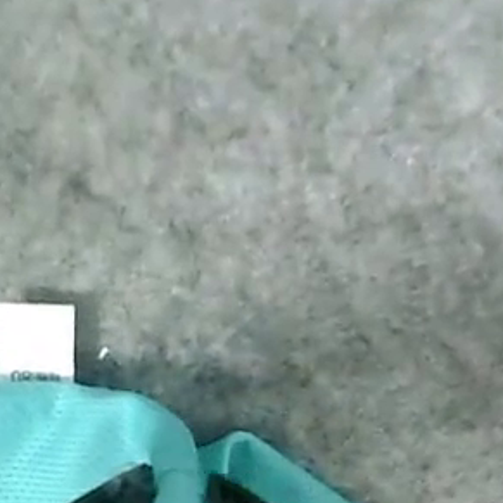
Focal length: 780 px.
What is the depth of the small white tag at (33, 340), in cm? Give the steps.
Actual size ≈ 1.3 cm
Edges: (33, 303), (33, 379)
Size in the image = 379 - 303 = 76 px
Distance = focal length × actual size / size in the image = 780 × 1.3 / 76 = 13.3 cm
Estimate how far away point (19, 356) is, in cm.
13.4
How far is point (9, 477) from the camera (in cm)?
13.3
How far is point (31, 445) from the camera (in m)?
0.13
